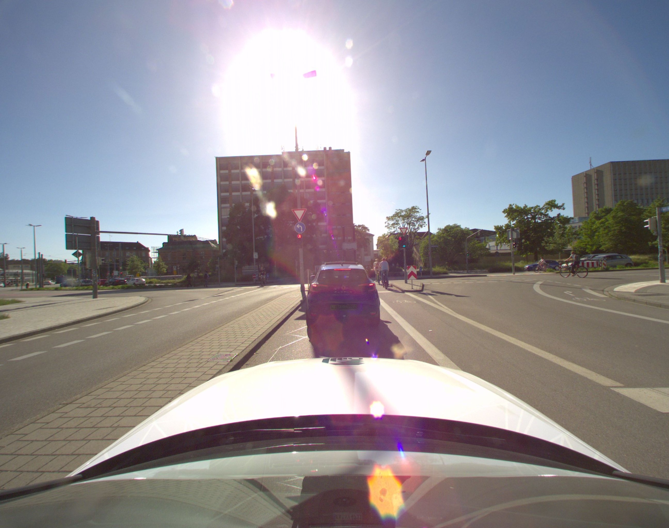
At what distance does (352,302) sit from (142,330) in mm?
5557

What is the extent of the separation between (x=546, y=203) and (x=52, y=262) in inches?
3978

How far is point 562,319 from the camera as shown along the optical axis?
6471mm

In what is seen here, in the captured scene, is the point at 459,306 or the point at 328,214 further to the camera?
the point at 328,214

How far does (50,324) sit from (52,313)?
5109mm

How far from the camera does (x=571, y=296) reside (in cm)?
1006

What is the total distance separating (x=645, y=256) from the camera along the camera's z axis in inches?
1647

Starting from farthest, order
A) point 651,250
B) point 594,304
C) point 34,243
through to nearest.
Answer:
1. point 34,243
2. point 651,250
3. point 594,304

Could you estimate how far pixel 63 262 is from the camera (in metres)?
56.5

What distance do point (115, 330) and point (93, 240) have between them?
59.7ft

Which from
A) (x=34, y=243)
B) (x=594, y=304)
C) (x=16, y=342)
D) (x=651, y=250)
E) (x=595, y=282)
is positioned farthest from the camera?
(x=34, y=243)

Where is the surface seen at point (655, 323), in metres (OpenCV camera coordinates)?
(7.33, 1.39, 5.80)

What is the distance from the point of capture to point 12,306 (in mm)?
15578

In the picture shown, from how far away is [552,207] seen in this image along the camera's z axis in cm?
4394

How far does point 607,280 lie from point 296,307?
1690 cm

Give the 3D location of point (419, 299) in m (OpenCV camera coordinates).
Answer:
(3.35, 1.51, 10.44)

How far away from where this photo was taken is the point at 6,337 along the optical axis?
639cm

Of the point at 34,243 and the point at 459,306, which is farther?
the point at 34,243

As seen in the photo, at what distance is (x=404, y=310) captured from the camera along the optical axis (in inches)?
317

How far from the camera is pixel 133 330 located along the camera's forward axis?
264 inches

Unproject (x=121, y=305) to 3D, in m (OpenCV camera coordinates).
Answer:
(-11.13, 2.16, 12.82)

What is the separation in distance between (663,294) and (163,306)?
20.0 m
